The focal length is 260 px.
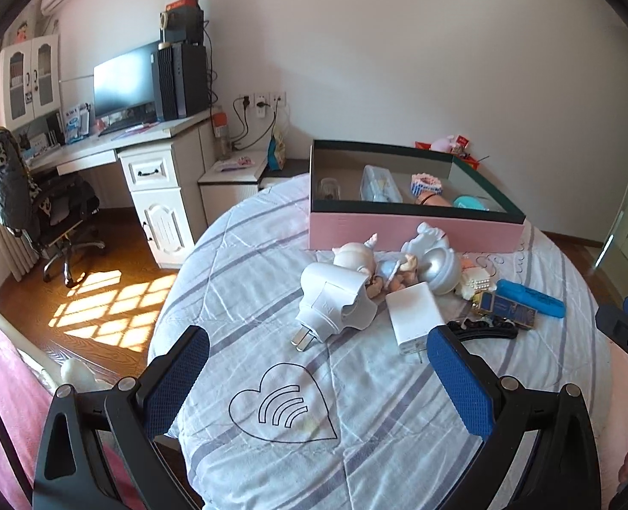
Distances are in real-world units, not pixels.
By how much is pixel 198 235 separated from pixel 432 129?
138.3 centimetres

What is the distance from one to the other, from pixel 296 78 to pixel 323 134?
13.77 inches

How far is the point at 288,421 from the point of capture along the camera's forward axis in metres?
0.14

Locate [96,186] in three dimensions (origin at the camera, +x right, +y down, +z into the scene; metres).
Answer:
(-1.770, -0.547, 1.534)

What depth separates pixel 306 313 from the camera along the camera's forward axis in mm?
185

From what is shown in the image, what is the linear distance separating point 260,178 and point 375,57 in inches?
34.57

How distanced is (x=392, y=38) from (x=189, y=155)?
1.17 m

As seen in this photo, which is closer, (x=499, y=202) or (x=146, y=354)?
(x=499, y=202)

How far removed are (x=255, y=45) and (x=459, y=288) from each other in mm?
1437

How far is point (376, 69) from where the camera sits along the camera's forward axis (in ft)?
3.57

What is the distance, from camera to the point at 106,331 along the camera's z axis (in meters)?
0.92

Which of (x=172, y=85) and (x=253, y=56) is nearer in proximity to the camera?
(x=172, y=85)

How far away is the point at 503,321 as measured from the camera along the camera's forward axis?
192 mm

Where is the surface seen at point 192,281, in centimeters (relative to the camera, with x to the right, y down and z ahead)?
(-11.8, 2.6, 23.6)

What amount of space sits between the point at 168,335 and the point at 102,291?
4.595ft

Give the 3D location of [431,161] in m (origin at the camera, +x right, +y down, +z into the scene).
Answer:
(0.226, -0.179, 0.447)

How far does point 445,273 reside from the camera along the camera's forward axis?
21.1 cm

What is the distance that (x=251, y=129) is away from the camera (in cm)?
129.9

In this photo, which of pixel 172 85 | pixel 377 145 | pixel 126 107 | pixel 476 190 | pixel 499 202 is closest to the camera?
pixel 499 202

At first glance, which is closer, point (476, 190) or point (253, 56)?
point (476, 190)

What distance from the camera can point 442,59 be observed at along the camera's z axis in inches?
39.34

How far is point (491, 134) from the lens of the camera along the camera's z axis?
1.22 m

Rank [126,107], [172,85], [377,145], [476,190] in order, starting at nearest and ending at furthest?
[476,190] → [377,145] → [172,85] → [126,107]
